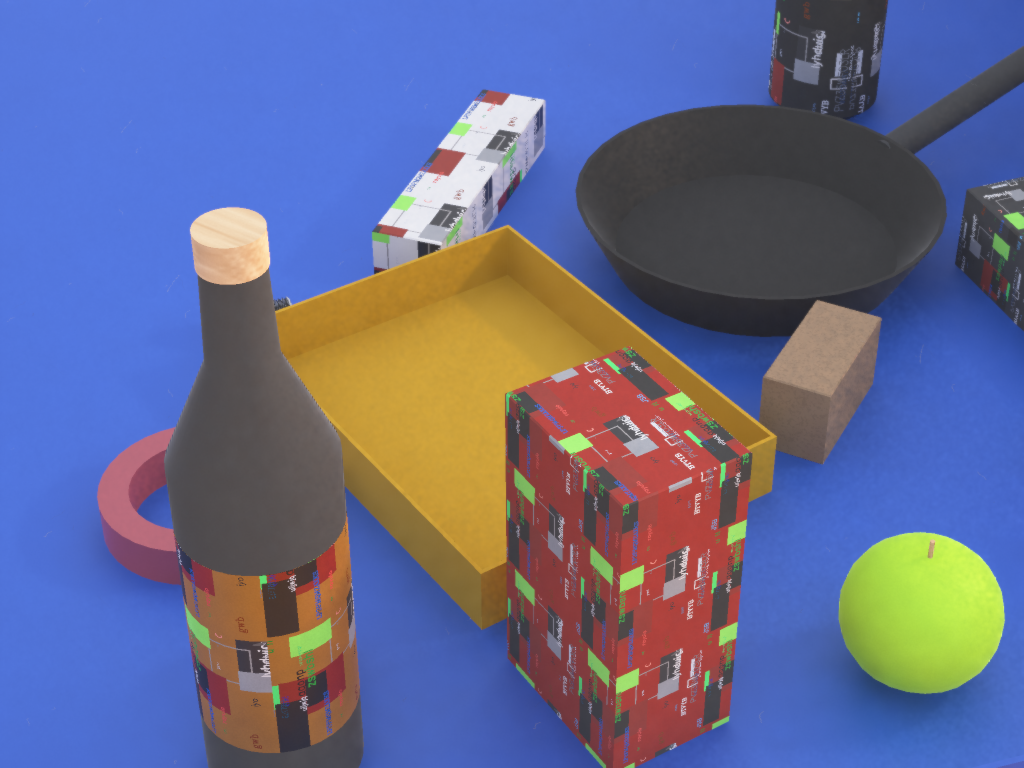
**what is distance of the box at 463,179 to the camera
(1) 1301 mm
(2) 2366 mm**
(1) 1301 mm

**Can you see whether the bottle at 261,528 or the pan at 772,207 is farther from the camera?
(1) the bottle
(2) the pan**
(2) the pan

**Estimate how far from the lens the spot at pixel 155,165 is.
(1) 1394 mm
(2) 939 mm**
(1) 1394 mm

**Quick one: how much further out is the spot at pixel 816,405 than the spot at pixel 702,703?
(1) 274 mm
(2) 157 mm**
(2) 157 mm

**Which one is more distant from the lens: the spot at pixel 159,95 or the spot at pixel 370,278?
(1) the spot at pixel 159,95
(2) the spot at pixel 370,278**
(1) the spot at pixel 159,95

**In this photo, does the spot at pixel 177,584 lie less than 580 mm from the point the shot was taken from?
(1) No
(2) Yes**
(1) No

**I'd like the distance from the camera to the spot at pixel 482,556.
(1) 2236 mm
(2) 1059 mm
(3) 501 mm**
(2) 1059 mm

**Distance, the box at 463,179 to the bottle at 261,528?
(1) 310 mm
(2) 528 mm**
(2) 528 mm

